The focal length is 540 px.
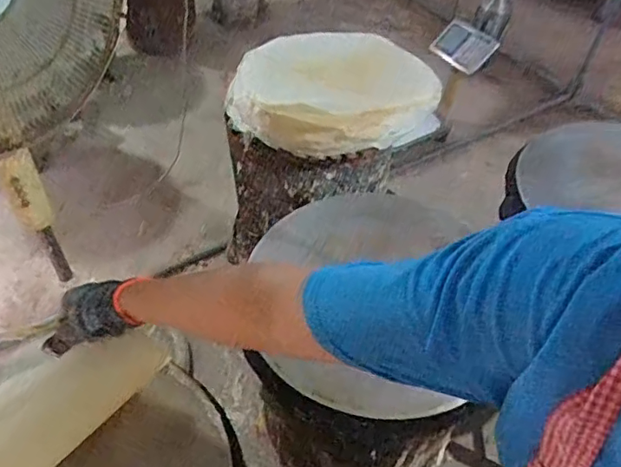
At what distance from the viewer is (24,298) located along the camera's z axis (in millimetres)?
1741

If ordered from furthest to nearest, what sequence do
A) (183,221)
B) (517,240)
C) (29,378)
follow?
1. (183,221)
2. (29,378)
3. (517,240)

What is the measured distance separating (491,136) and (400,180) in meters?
0.392

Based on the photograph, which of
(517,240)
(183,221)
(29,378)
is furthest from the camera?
(183,221)

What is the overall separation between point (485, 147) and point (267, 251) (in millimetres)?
1495

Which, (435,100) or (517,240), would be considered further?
(435,100)

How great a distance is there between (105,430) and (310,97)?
0.795 m

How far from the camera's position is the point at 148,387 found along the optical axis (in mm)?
641

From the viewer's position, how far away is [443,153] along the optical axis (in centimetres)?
202.7

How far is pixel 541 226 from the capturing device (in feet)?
0.970

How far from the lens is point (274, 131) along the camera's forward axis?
3.325 feet

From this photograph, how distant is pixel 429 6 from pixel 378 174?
182.9cm

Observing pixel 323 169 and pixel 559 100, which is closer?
pixel 323 169

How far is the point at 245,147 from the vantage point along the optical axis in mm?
1085

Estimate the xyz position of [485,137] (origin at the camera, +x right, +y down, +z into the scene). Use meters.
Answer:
(0.654, -0.359, 2.072)

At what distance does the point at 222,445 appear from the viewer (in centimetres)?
62.9

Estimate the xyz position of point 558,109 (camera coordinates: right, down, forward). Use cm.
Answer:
(100.7, -50.1, 226.2)

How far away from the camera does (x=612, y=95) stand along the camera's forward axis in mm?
2270

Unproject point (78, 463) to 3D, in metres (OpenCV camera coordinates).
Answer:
(-0.251, 0.248, 0.561)

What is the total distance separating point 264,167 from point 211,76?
1.475 meters

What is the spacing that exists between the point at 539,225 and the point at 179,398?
499 mm

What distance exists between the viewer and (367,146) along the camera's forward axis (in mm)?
993

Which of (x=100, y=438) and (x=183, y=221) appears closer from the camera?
(x=100, y=438)
